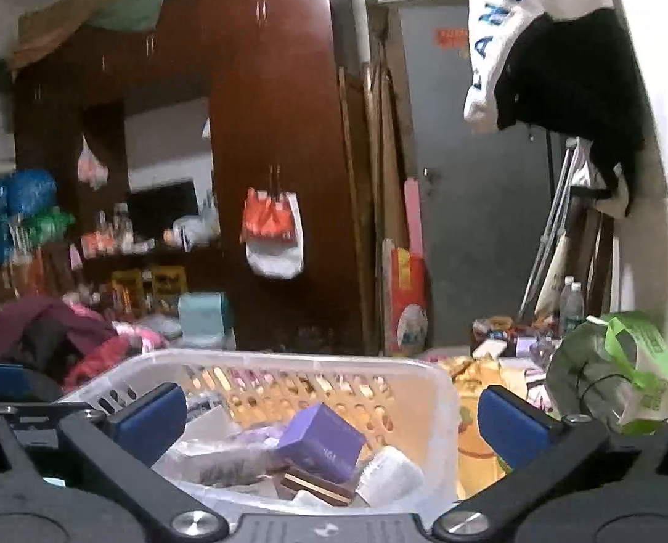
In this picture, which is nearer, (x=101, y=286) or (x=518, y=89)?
(x=518, y=89)

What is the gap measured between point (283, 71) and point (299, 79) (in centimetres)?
10.9

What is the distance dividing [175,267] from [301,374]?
2.55 meters

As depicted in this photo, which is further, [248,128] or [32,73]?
[32,73]

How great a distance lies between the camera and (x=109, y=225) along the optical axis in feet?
10.12

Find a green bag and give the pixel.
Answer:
[617,367]

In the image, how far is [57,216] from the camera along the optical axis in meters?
2.78

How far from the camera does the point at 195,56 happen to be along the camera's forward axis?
2423 mm

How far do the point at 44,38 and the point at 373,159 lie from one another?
2708 mm

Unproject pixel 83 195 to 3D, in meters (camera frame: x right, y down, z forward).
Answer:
(-1.780, -0.545, 2.897)

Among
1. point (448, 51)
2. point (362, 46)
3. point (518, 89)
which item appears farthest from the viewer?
point (362, 46)

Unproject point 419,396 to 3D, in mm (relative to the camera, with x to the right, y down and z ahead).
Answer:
(66, 97, 345)

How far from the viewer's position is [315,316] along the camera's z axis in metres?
2.54

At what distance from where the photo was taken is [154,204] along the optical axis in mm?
2972

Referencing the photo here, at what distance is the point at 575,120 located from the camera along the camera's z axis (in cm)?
95.9

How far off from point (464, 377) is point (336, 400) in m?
0.84

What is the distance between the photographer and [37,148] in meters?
2.91

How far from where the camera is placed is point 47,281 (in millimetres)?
2674
